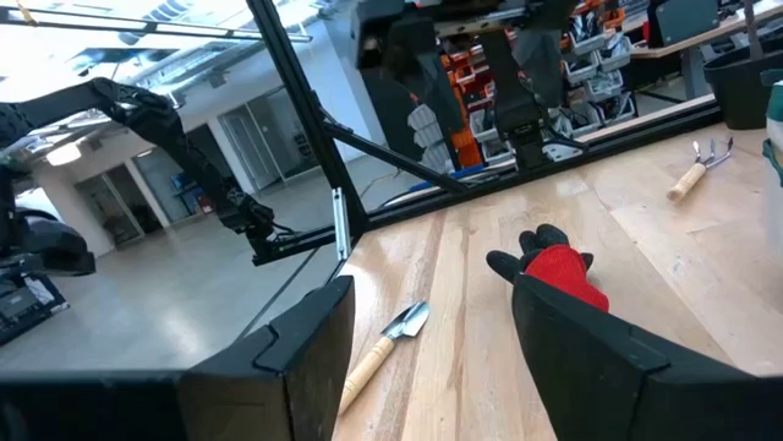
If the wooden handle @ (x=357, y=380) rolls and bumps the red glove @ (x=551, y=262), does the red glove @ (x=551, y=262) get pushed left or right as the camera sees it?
right

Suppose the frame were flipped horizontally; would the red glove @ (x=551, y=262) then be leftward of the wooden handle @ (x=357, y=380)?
yes

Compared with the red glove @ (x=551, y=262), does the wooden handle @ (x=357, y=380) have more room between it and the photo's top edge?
yes

